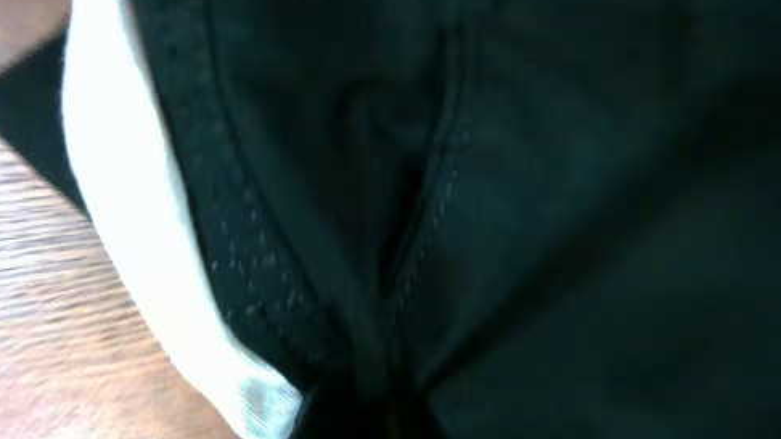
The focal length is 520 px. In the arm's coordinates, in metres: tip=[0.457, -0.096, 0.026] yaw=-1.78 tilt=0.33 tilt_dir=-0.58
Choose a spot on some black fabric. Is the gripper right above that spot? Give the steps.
Black fabric: at (627, 155)
Spot straight below the gripper: (352, 346)
Offset right in the picture ≈ 0.078 m
Offset up in the picture ≈ 0.042 m
Picture right, in the arm's axes = (cos(yaw), sin(yaw)) = (cos(-1.78), sin(-1.78)) = (-0.208, -0.978)
Picture up, in the arm's axes = (-sin(yaw), cos(yaw)) = (0.978, -0.208)
Move = offset right × picture right + offset up × picture up = 0.078 × (-0.208, -0.978) + 0.042 × (0.978, -0.208) = (0.025, -0.085) m
Goal = tip + move = (0.457, -0.096) + (0.025, -0.085) = (0.482, -0.181) m
Length of the move = √(0.025² + (-0.085)²) = 0.089 m
Lined up (within 0.02 m)? 0.089 ≥ 0.02, so no
